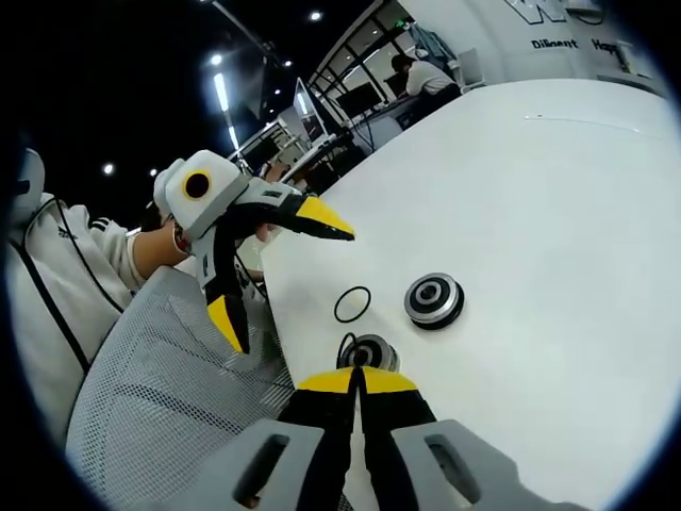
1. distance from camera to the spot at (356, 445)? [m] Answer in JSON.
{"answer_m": 0.116}
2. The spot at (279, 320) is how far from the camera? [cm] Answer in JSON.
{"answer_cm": 28.7}
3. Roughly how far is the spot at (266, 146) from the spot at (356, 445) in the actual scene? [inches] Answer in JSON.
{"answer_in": 154.3}
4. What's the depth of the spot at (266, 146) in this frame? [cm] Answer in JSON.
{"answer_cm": 317.6}
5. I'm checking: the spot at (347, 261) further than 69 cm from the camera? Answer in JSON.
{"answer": false}
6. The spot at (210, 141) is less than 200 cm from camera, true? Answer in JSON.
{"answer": false}
